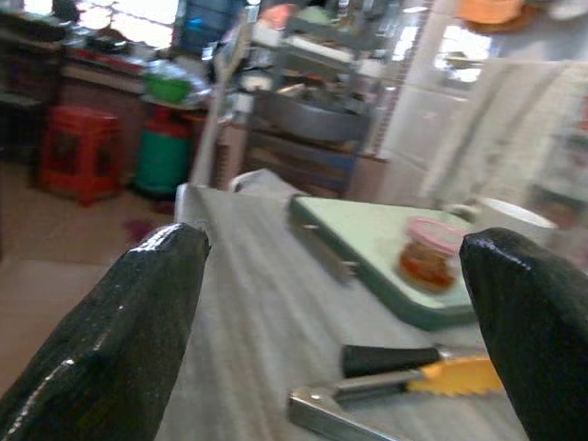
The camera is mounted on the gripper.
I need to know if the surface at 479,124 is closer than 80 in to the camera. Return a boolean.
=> True
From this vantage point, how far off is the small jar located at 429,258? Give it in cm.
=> ~39.9 cm
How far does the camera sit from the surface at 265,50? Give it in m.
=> ~1.204 m
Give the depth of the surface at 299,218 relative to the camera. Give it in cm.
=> ~56.0 cm
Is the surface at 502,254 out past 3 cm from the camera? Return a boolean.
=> True
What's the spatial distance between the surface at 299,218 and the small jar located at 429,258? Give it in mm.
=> ~212 mm
